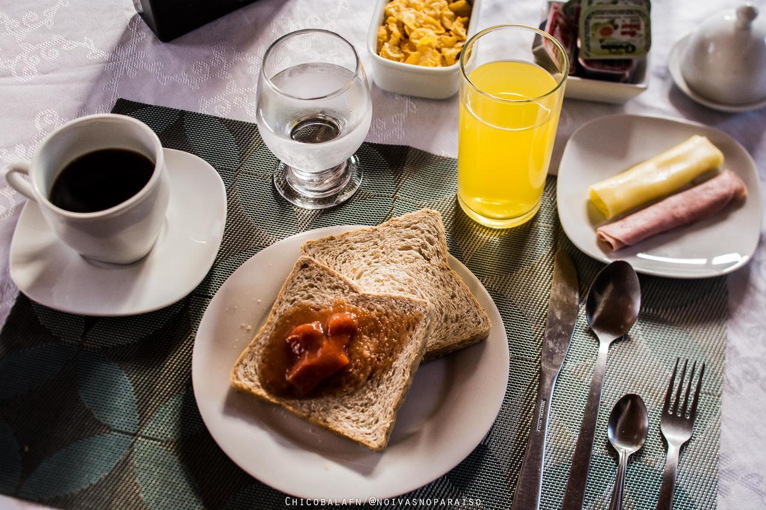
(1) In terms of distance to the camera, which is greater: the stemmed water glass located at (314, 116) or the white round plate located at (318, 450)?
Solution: stemmed water glass
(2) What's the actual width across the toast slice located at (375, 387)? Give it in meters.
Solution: 0.094
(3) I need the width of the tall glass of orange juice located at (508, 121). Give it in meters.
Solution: 0.063
